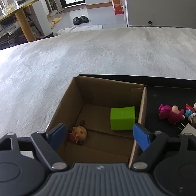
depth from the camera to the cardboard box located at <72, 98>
0.295 metres
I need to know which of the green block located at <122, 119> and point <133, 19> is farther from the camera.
point <133, 19>
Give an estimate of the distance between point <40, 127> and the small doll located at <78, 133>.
0.133 metres
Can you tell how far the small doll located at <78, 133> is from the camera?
0.274 metres
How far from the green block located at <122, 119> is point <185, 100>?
0.193 metres
